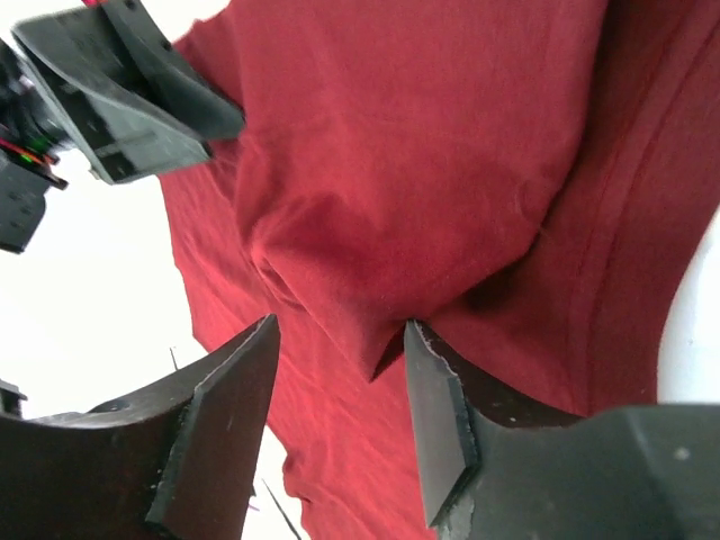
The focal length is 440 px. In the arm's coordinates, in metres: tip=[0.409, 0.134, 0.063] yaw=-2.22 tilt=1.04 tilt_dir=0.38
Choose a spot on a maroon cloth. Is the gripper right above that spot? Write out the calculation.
Maroon cloth: pixel (488, 169)
Spot straight below the gripper: (378, 313)
Gap right in the picture ≈ 0.021 m
Gap up in the picture ≈ 0.052 m
Picture right, in the arm's axes = (cos(yaw), sin(yaw)) = (cos(-2.22), sin(-2.22)) = (-0.605, -0.797)
Picture up, in the arm's axes = (-sin(yaw), cos(yaw)) = (0.797, -0.605)
Move = gap right × picture right + gap up × picture up = 0.021 × (-0.605, -0.797) + 0.052 × (0.797, -0.605) = (0.029, -0.048) m
Target = tip + move = (0.409, 0.134) + (0.029, -0.048) = (0.438, 0.086) m
Length of the move = √(0.029² + (-0.048)²) = 0.056 m
Lined up (within 0.02 m)? 0.056 ≥ 0.02, so no
